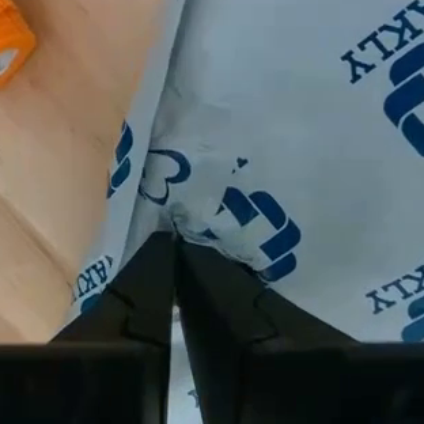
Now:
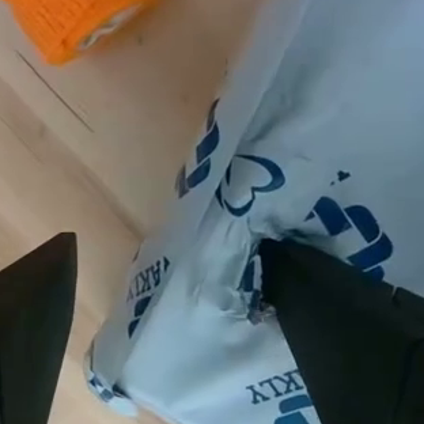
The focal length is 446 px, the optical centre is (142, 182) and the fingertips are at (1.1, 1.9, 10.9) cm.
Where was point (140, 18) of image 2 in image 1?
[26, 63]
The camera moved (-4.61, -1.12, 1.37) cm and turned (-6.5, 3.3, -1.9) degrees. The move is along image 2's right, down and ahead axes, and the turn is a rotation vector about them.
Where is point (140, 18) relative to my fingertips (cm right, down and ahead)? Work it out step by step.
In image 1: (26, 63)
Lens distortion: small
Without the rotation = (26, 63) rotated by (6.5, -3.3, 1.9) degrees = (-2, 0)
Disparity in x = -2 − 140 = -142 px
Pixels from centre = -2 − 142 = -144 px
Depth = (focal length × move right − pixels from centre × move ahead) / disparity = (446 × (-4.61) − (-144) × 1.37) / (-142) = (-2056.06 − (-197.28)) / (-142) = -1858.78 / (-142) = 13.1 cm
Right of the camera = (x − centre x) × depth / focal length = (140 − 142) × 13.1 / 446 = -0.1 cm
Down from the camera = (y − centre y) × depth / focal length = (18 − 182) × 13.1 / 446 = -4.8 cm
From the fingertips = (right, down, depth) − fingertips = (-0.1, -4.8, 13.1) − (1.1, 1.9, 10.9) = (-1.2, -6.7, 2.2) cm
If I closed now, would that point be between the fingertips? no
